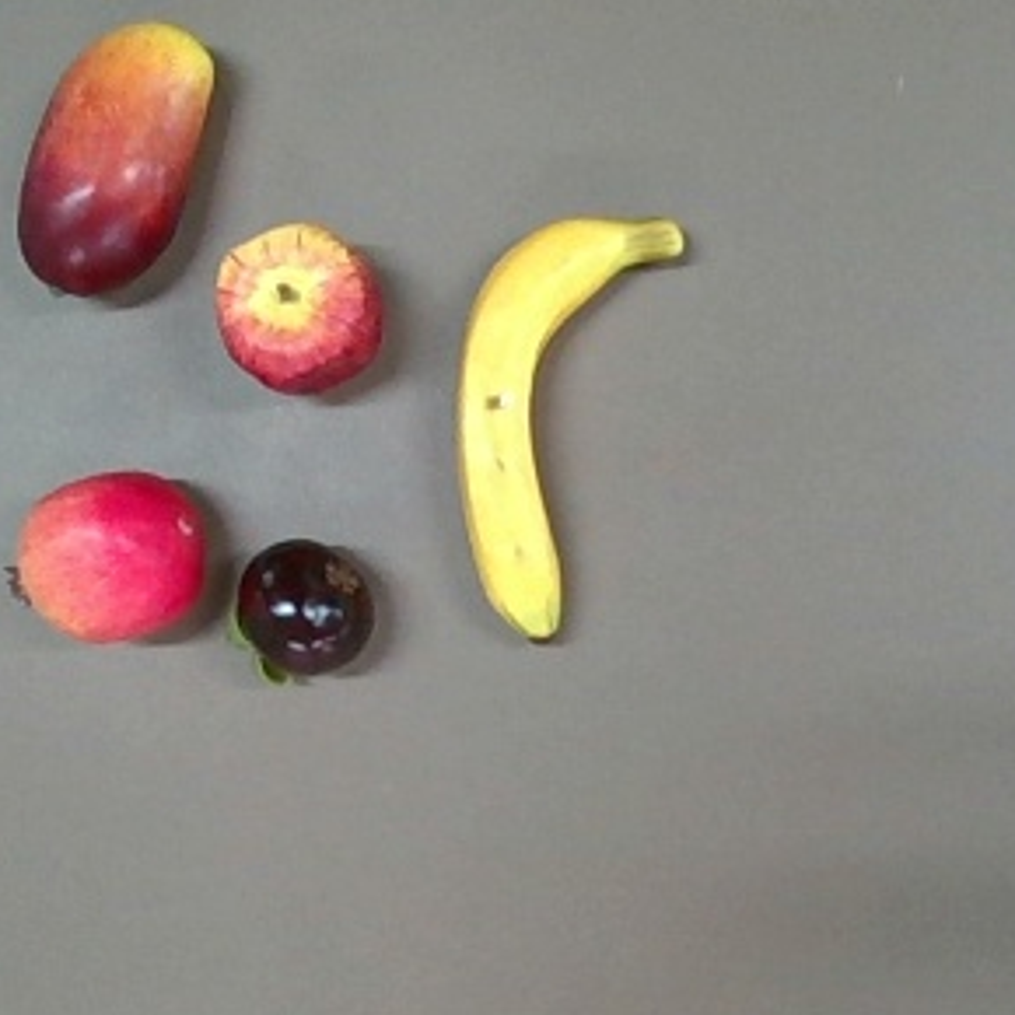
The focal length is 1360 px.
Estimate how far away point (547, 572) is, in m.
0.601
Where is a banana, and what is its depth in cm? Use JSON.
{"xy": [554, 274], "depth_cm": 58.0}
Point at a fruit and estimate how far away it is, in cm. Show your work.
Location: (124, 117)
Endpoints: (72, 290), (154, 23)
Span in pixels = √((154 − 72)² + (290 − 23)²) = 279 px
Physical span ≈ 11.8 cm
Distance from the camera = focal length × physical span / span in pixels = 1360 × 11.8 / 279 = 57.5 cm
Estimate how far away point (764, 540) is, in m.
0.623
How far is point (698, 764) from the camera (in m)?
0.636
